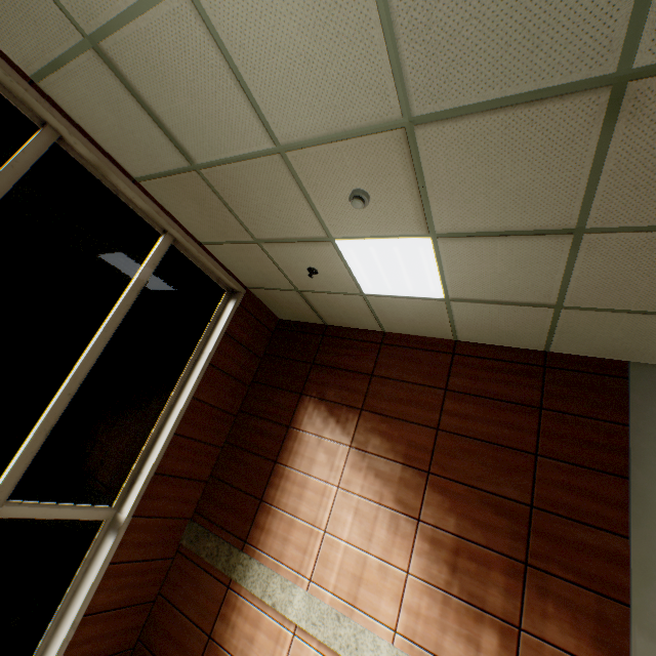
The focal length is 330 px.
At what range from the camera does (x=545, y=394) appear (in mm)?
3645

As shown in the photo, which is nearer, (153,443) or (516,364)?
(516,364)

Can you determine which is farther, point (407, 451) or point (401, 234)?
point (407, 451)

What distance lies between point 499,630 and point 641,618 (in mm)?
1081

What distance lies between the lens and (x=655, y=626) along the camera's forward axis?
256cm

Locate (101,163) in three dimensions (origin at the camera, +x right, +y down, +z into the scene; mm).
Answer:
(-2234, -1626, 3242)

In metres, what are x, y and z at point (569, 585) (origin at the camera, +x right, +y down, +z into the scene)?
(2.11, 2.26, 2.87)

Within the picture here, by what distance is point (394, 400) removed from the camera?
4309 mm

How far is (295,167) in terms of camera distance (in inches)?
103

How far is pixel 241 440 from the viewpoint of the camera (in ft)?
16.3

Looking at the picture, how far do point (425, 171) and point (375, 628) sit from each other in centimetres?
420

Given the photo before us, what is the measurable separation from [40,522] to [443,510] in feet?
13.5

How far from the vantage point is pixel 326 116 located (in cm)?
215

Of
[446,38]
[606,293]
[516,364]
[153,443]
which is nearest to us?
[446,38]

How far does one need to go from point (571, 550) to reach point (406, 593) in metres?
1.59

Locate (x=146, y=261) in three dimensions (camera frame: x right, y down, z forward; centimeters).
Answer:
(-215, -78, 388)

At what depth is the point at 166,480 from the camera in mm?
4262

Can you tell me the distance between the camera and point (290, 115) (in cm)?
223

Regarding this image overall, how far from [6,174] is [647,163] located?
15.0 ft

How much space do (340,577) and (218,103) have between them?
461 cm

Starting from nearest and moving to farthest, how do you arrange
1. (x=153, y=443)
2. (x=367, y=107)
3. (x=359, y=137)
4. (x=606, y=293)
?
(x=367, y=107) → (x=359, y=137) → (x=606, y=293) → (x=153, y=443)

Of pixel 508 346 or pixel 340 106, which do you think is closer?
pixel 340 106

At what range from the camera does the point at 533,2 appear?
1.39m
